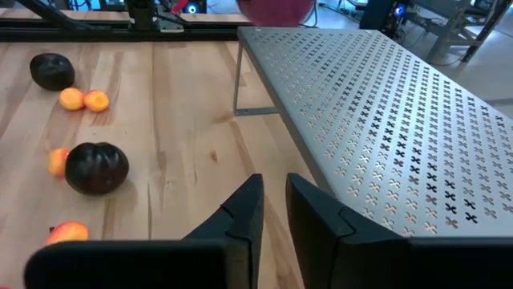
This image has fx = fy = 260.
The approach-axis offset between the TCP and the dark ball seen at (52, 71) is 31.3 centimeters.
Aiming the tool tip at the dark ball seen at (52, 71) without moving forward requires 32.2 centimeters left and 2.2 centimeters up.
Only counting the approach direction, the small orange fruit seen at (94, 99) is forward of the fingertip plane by 28.4 centimeters.
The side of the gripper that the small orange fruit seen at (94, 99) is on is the left.
